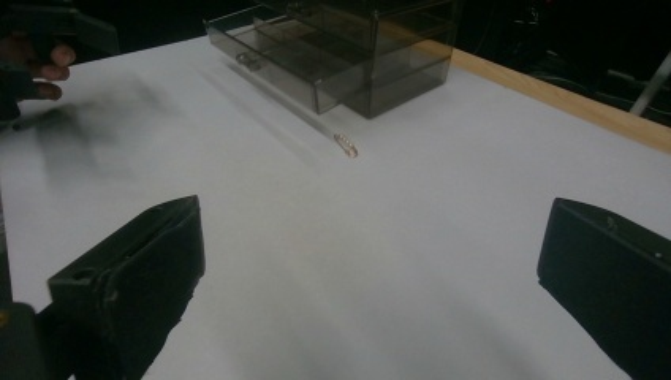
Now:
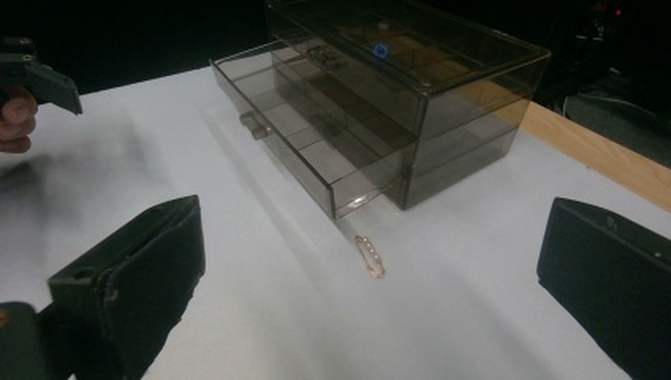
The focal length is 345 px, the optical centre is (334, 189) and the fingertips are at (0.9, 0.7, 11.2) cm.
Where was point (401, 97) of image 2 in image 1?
[359, 27]
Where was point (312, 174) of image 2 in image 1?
[298, 79]
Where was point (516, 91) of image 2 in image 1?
[444, 26]
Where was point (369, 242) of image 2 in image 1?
[344, 137]
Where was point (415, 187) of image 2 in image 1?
[376, 99]
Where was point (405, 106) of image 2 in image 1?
[363, 31]
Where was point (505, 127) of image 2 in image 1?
[440, 58]
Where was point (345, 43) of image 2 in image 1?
out of view
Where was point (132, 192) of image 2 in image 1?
[153, 122]
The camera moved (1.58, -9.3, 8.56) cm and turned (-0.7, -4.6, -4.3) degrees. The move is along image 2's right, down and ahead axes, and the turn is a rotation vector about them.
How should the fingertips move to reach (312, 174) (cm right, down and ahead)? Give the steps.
In image 1: (298, 79)
Lens distortion: small
Corrected for the turn = (298, 79) rotated by (0.7, 4.6, 4.3) degrees = (334, 73)
Disparity in y = 73 − 174 = -101 px
Pixels from centre = 73 − 189 = -116 px
Depth = (focal length × move down − pixels from centre × move ahead) / disparity = (345 × (-9.3) − (-116) × 8.56) / (-101) = (-3208.5 − (-992.96)) / (-101) = -2215.54 / (-101) = 21.9 cm
Right of the camera = (x − centre x) × depth / focal length = (312 − 334) × 21.9 / 345 = -1.4 cm
Down from the camera = (y − centre y) × depth / focal length = (174 − 189) × 21.9 / 345 = -1.0 cm
From the fingertips = (right, down, depth) − fingertips = (-1.4, -1.0, 21.9) − (0.9, 0.7, 11.2) = (-2.3, -1.7, 10.7) cm
Between the fingers? no
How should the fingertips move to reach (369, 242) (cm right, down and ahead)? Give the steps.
In image 1: (344, 137)
Lens distortion: small
Corrected for the turn = (344, 137) rotated by (0.7, 4.6, 4.3) degrees = (376, 134)
Disparity in y = 134 − 242 = -108 px
Pixels from centre = 134 − 189 = -55 px
Depth = (focal length × move down − pixels from centre × move ahead) / disparity = (345 × (-9.3) − (-55) × 8.56) / (-108) = (-3208.5 − (-470.8)) / (-108) = -2737.7 / (-108) = 25.3 cm
Right of the camera = (x − centre x) × depth / focal length = (369 − 334) × 25.3 / 345 = 2.6 cm
Down from the camera = (y − centre y) × depth / focal length = (242 − 189) × 25.3 / 345 = 3.9 cm
From the fingertips = (right, down, depth) − fingertips = (2.6, 3.9, 25.3) − (0.9, 0.7, 11.2) = (1.7, 3.2, 14.1) cm
Between the fingers? no
